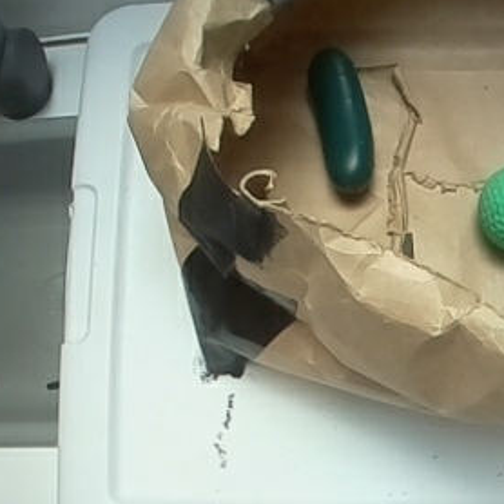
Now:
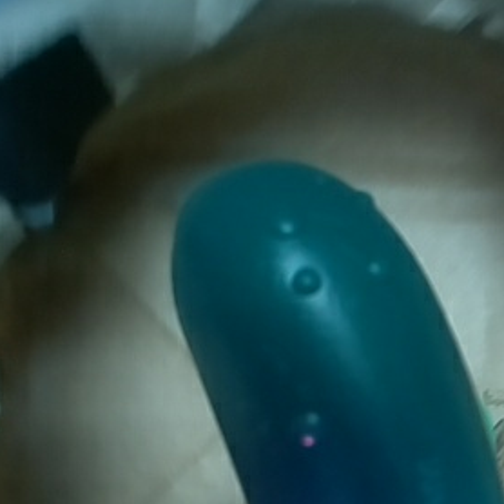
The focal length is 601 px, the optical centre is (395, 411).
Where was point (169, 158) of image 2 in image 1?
[321, 41]
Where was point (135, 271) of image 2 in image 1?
[300, 117]
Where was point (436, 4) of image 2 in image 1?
out of view
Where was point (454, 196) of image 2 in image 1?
out of view
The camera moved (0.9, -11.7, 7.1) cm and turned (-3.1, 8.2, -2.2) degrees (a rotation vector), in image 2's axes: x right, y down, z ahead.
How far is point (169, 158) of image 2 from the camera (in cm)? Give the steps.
In image 1: (321, 41)
Lens distortion: too large to triangulate
Depth by eye ≈ 20.7 cm
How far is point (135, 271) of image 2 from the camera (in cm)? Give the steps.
In image 1: (300, 117)
Lens distortion: too large to triangulate
Depth by eye ≈ 20.8 cm
